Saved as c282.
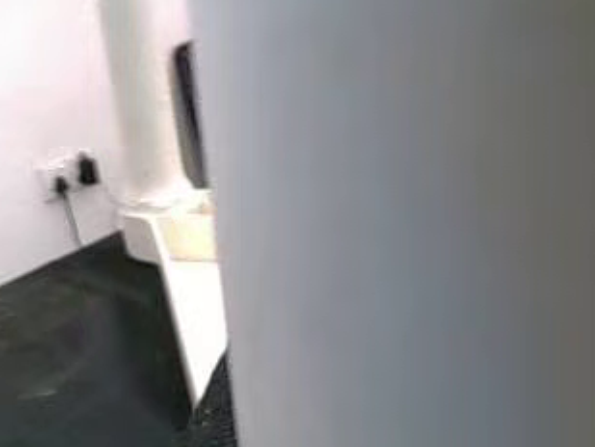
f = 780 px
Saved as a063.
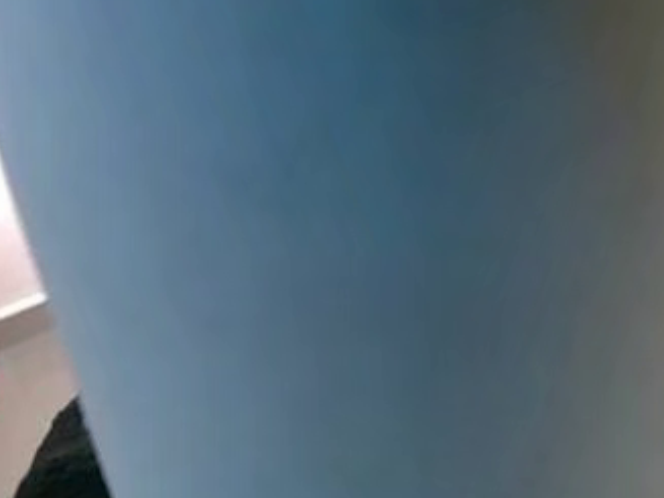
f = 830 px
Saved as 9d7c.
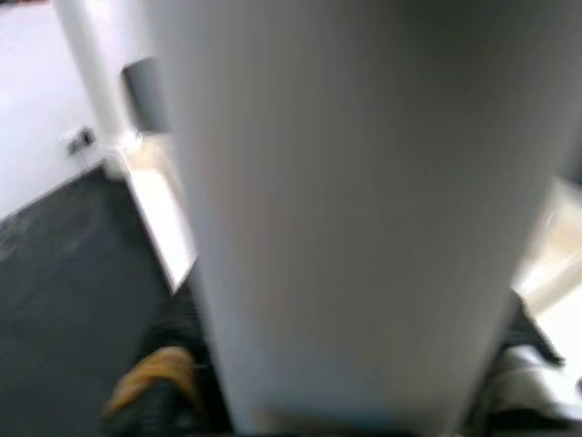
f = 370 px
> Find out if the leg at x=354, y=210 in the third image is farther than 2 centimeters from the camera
Yep
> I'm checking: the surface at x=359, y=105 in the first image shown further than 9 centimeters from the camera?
Nope
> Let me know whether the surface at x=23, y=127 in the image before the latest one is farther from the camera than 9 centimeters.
Nope
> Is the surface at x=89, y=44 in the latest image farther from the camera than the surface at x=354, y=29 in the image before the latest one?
Yep
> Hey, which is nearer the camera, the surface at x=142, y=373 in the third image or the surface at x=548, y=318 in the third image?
surface at x=142, y=373 in the third image
